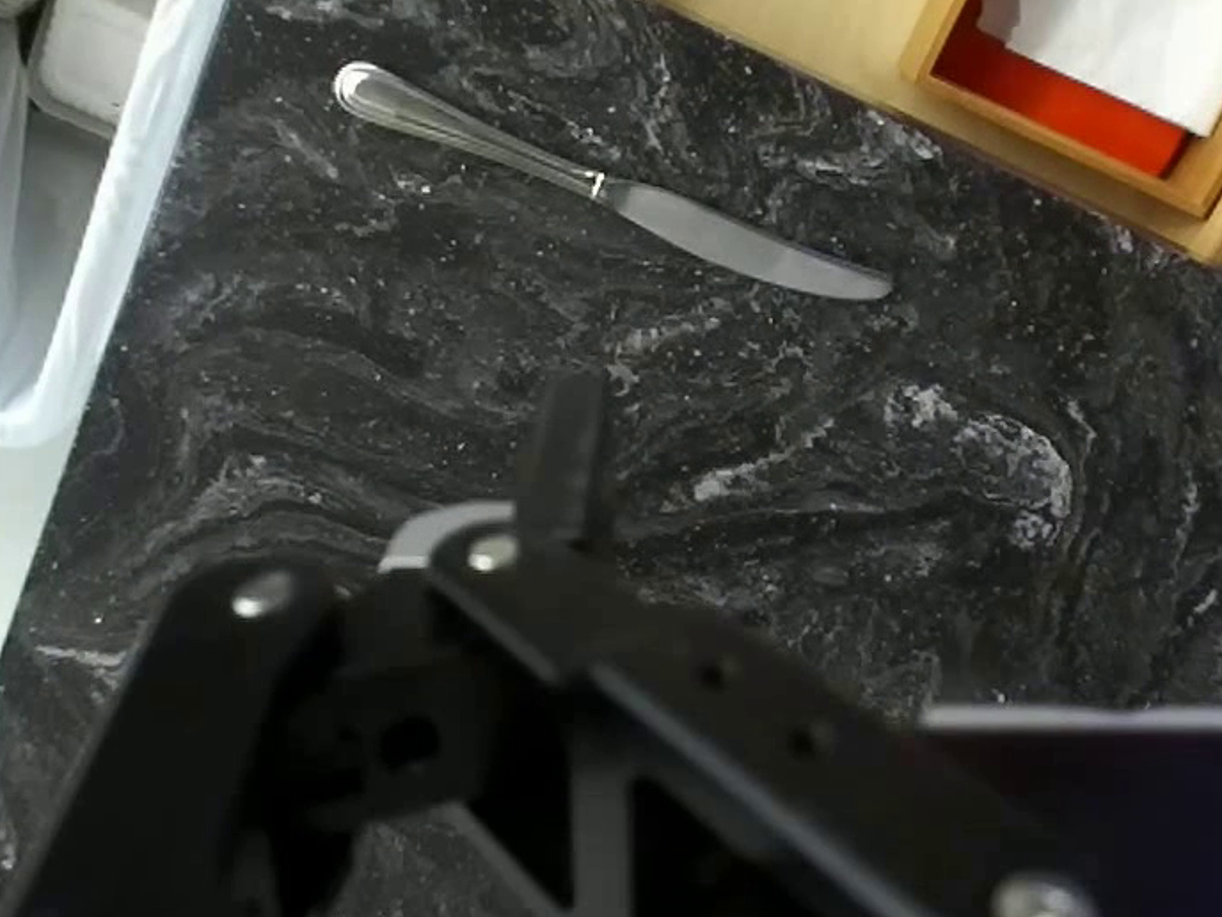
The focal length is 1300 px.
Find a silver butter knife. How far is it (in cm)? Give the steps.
Pixel: (380, 95)
Edges: (337, 79), (871, 299)
Apparent span = sqrt((871 - 337)^2 + (299 - 79)^2) = 578 px
Actual span: about 22.6 cm
Depth = focal length * actual span / apparent span = 1300 * 22.6 / 578 = 50.8 cm
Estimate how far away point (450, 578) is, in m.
0.112
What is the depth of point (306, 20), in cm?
49.9
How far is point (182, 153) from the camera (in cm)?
51.6
